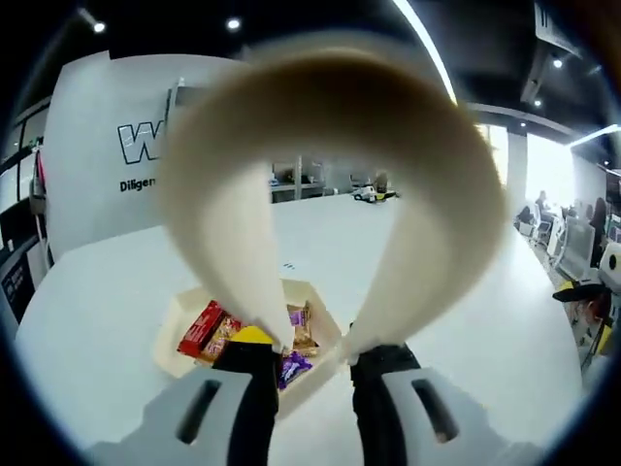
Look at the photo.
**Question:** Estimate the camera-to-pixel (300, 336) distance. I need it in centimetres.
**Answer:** 18.7

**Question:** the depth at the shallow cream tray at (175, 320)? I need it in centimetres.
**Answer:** 19.0

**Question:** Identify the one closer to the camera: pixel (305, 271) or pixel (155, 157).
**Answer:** pixel (305, 271)

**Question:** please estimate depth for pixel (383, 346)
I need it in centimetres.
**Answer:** 7.2

